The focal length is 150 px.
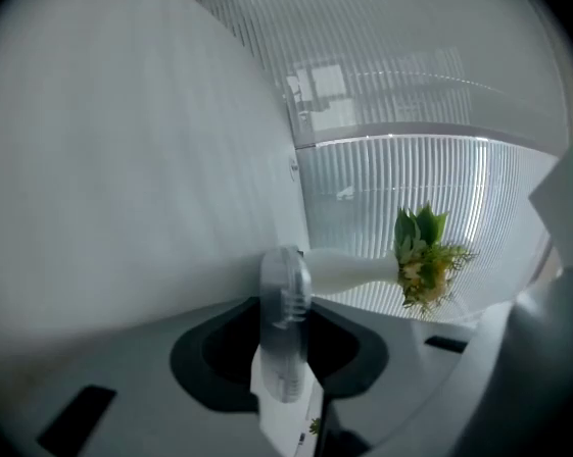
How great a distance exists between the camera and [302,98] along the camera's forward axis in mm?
331

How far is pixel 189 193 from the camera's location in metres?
0.076

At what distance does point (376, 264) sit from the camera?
271mm

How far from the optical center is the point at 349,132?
0.347m

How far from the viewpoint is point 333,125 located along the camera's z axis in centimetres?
34.9

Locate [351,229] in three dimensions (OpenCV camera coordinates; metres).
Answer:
(0.203, 0.002, 0.465)

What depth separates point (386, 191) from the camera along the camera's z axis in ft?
1.281

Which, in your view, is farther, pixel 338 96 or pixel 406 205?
pixel 406 205

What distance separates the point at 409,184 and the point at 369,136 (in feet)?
0.568

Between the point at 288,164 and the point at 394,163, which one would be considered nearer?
the point at 288,164

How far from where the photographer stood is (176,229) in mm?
67

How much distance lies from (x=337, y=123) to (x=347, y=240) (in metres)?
0.342

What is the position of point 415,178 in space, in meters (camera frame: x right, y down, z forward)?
(0.359, -0.137, 0.353)

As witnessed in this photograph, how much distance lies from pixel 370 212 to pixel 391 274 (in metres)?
0.223

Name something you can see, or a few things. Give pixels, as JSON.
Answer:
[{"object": "calculator", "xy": [284, 372]}]

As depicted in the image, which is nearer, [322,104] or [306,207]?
[322,104]

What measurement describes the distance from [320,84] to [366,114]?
0.140 metres

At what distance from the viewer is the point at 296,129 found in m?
0.372
